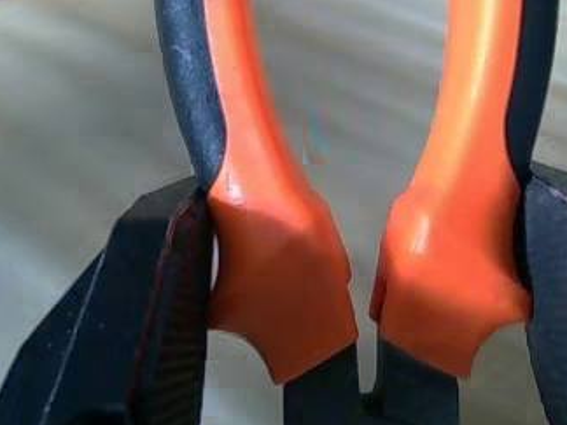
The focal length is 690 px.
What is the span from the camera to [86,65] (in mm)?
263

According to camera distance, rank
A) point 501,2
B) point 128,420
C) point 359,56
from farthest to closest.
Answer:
point 359,56
point 501,2
point 128,420

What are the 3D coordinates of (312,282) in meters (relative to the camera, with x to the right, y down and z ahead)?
(0.004, 0.008, 0.086)

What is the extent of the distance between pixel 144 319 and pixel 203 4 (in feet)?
0.131

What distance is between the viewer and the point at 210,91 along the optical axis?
0.085 meters

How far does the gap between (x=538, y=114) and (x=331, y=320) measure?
0.037m

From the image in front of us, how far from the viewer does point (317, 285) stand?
0.284 feet

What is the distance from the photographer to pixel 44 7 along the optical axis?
0.912 feet

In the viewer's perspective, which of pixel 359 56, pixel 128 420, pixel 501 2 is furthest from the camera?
pixel 359 56

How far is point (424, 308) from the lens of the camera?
0.283 ft

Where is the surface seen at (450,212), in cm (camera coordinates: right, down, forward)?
(2.0, 0.0, 8.5)

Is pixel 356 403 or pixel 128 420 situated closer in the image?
pixel 128 420

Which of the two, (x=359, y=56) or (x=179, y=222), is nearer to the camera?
(x=179, y=222)

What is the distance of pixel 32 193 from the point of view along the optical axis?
248mm

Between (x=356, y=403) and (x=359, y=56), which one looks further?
(x=359, y=56)

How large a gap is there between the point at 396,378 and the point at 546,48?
46mm

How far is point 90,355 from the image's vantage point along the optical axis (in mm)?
65

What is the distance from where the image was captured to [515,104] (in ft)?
0.277

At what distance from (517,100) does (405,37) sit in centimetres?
15.5

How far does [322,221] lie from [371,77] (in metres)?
0.153

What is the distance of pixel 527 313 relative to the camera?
3.45 inches

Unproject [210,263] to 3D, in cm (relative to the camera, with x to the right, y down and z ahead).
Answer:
(-0.9, 0.6, 9.0)
